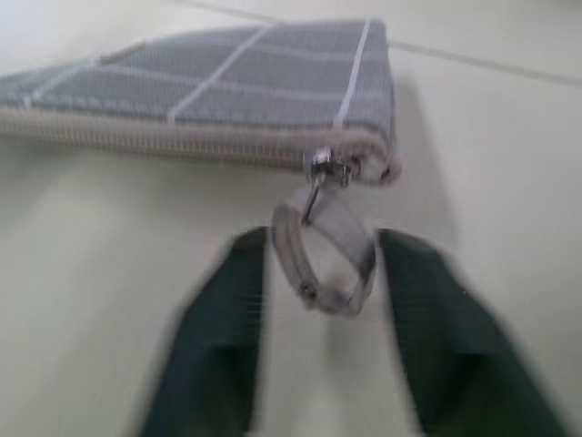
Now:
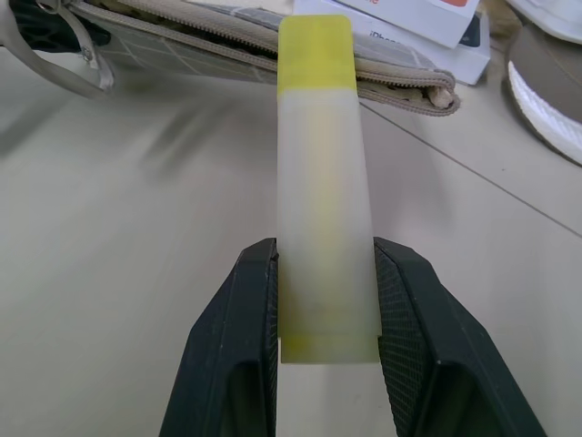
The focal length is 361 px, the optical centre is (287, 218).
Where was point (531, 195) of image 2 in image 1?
out of view
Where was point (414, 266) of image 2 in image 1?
on the gripper
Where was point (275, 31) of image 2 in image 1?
moved
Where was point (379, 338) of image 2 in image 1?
on the gripper
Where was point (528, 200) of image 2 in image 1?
out of view
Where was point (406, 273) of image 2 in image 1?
on the gripper
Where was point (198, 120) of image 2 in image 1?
hidden
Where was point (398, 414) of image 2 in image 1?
on the gripper
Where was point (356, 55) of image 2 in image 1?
moved
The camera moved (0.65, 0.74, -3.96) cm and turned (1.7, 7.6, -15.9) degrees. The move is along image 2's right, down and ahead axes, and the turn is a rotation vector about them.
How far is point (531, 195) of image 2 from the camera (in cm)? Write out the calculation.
In image 1: out of view, so can't triangulate
Depth ≈ 24.4 cm
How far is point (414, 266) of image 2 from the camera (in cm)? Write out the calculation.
In image 1: it moves with the camera, so can't triangulate
Depth ≈ 7.4 cm
